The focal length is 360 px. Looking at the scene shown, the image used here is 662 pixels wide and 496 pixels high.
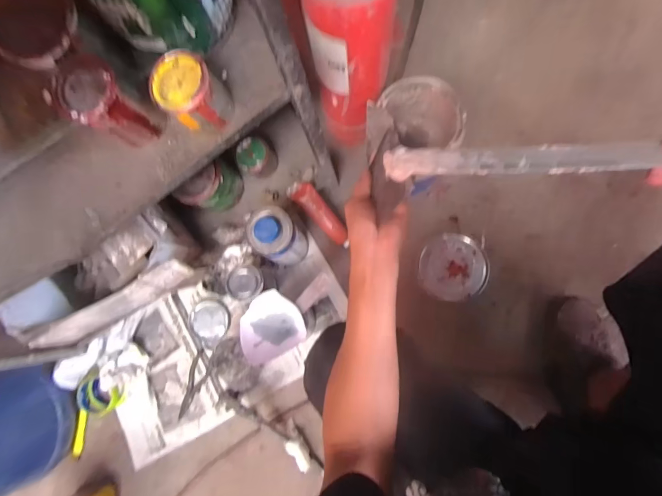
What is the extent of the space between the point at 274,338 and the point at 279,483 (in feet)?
1.023

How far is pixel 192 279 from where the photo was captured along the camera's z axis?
0.861 metres

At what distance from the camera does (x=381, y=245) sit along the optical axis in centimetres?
45.1

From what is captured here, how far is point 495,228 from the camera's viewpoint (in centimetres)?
77.8

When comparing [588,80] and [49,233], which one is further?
[588,80]

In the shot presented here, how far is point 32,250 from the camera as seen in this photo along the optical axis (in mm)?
514

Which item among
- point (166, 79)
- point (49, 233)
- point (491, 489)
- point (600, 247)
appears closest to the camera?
point (491, 489)

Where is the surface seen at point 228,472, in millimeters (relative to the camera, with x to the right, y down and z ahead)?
(-209, 460, 749)

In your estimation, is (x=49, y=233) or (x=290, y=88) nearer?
(x=290, y=88)

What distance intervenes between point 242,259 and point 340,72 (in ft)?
1.428

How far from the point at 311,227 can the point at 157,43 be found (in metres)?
0.466

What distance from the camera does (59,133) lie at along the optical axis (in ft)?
1.712

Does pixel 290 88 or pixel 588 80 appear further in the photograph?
pixel 588 80

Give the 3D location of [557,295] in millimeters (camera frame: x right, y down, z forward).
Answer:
(473, 100, 736)

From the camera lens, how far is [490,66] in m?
0.833

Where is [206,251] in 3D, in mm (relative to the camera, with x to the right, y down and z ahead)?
(-278, 8, 823)

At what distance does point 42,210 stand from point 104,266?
0.134 meters

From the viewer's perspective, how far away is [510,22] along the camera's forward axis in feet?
2.763

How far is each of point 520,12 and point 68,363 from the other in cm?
128.4

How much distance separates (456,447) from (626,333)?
0.330 metres

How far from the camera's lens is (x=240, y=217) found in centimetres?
81.6

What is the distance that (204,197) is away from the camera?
2.295 feet

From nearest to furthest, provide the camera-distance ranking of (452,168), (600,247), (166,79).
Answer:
(452,168) → (166,79) → (600,247)
